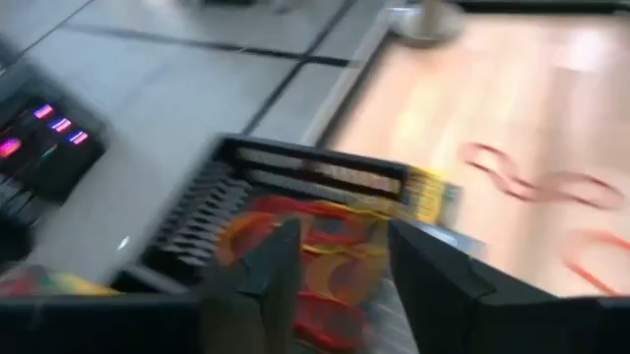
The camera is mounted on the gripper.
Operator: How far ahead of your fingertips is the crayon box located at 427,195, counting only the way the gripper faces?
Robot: Approx. 22.3 centimeters
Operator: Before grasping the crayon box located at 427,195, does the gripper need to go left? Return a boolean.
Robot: False
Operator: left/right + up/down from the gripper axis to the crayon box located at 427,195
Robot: Right 10.8 centimeters; down 7.8 centimeters
